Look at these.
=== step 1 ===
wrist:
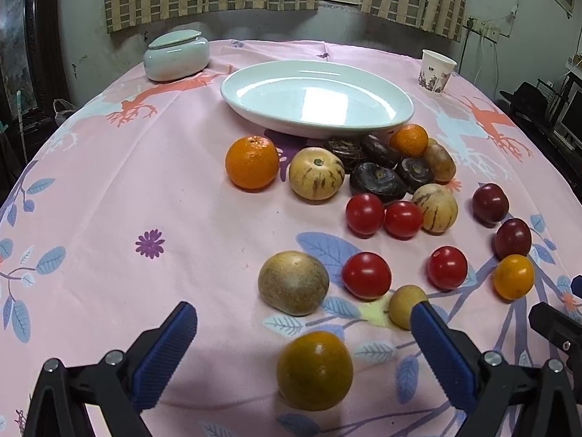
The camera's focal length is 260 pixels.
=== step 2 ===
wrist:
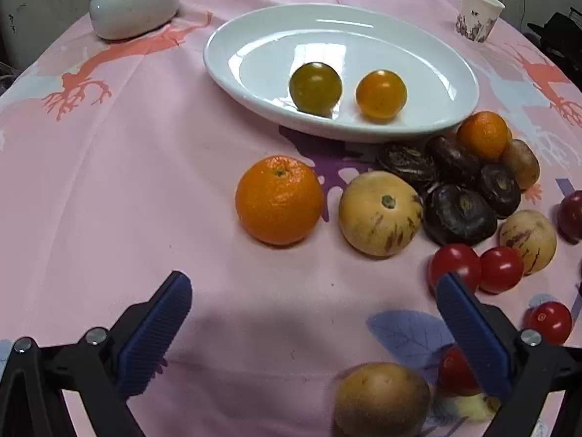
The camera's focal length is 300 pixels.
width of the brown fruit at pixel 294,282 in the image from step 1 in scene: 40 mm
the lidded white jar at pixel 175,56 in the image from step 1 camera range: 358 mm
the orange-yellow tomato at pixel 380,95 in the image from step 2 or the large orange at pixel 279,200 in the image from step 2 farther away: the orange-yellow tomato
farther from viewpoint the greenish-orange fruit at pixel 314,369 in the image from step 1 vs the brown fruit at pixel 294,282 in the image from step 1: the brown fruit
